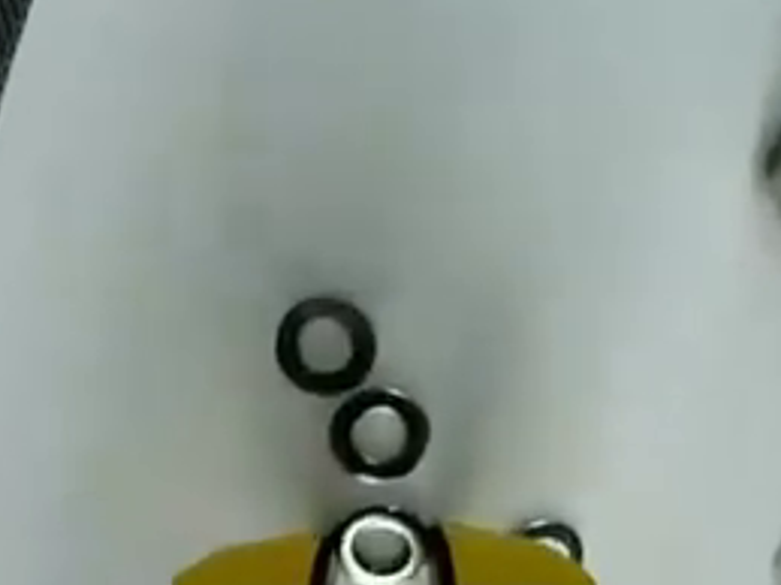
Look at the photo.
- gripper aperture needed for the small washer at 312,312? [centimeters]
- approx. 1.9 centimeters
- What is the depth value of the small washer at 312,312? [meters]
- approx. 0.122 meters
